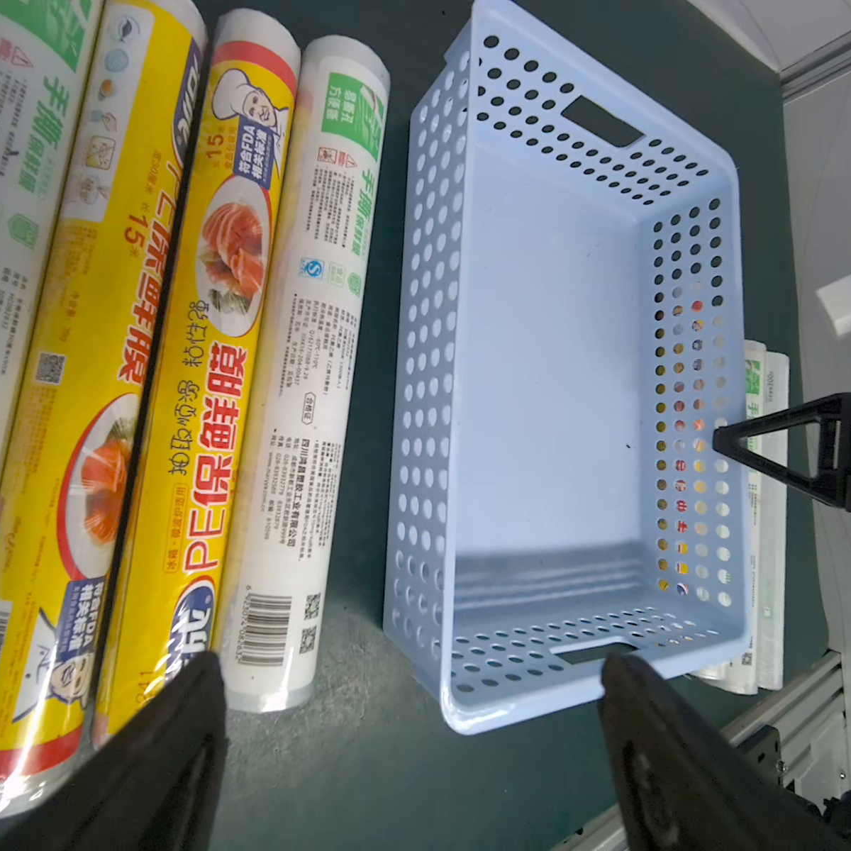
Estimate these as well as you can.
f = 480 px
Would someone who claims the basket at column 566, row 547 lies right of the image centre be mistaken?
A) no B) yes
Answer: A) no
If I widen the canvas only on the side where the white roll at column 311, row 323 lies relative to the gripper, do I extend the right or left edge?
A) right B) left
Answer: B) left
